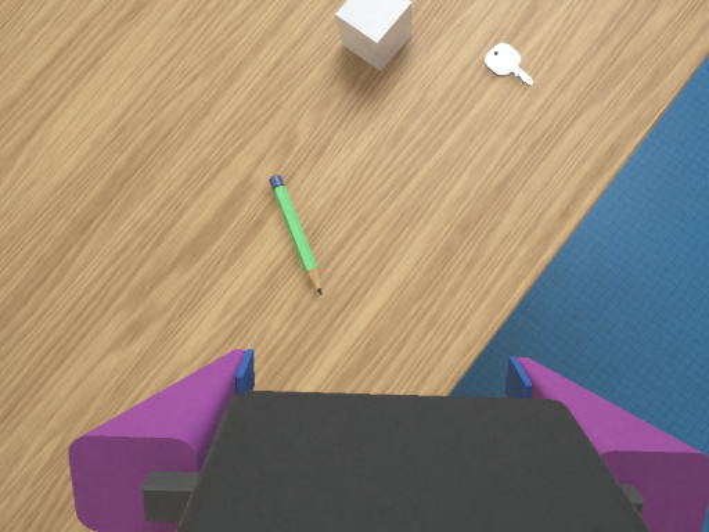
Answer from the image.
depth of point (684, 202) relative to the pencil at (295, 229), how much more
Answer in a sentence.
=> The additional distance from the camera to point (684, 202), beyond the pencil at (295, 229), is 0.689 m.
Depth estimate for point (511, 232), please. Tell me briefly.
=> Point (511, 232) has a depth from the camera of 0.412 m.
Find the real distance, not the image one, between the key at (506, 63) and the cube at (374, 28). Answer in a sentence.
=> From the key at (506, 63) to the cube at (374, 28) it is 0.105 m.
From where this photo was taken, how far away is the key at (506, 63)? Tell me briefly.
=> The scene depth at the key at (506, 63) is 0.433 m.
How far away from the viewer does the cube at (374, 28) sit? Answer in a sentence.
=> From where the picture was taken, the cube at (374, 28) is about 0.411 m away.
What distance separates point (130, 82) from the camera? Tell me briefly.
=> The distance between the lens and point (130, 82) is 0.470 m.
